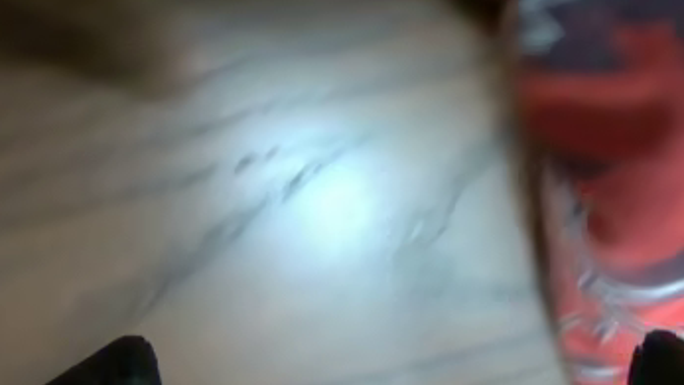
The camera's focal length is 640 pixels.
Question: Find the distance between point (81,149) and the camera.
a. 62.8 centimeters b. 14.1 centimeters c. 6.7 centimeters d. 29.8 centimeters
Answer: b

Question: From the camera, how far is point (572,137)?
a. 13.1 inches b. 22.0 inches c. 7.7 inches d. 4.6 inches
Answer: d

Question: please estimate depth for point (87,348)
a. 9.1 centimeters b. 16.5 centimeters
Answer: b

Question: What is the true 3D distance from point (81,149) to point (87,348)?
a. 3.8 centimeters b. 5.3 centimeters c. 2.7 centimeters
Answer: b

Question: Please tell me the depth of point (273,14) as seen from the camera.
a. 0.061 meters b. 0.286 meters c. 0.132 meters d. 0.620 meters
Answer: c

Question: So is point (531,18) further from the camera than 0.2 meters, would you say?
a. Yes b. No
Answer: b

